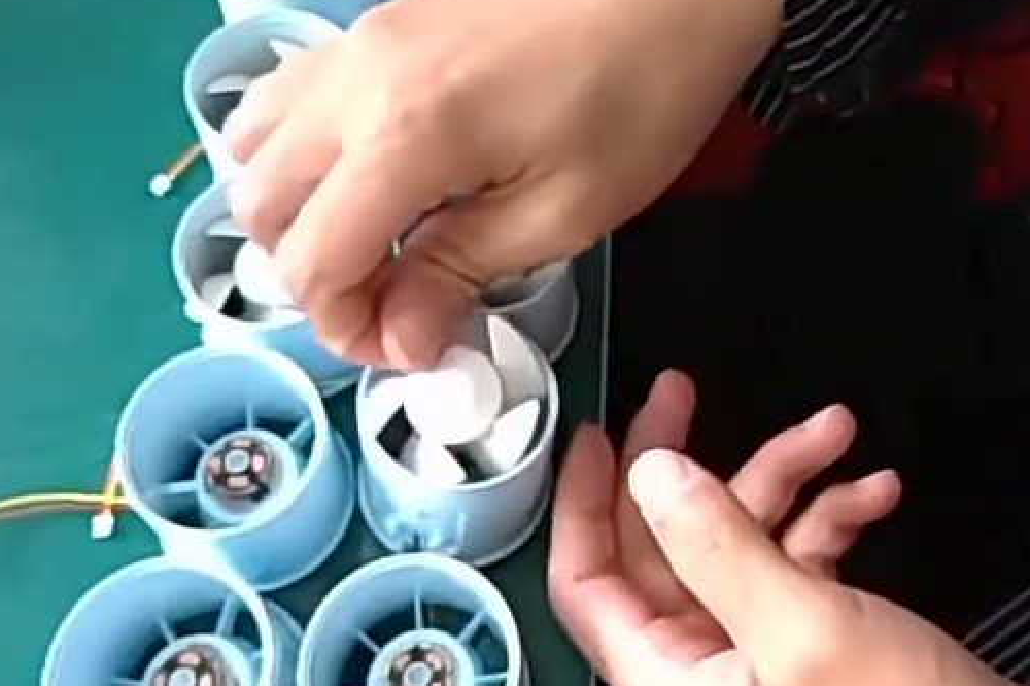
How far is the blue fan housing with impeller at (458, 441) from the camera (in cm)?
32.9
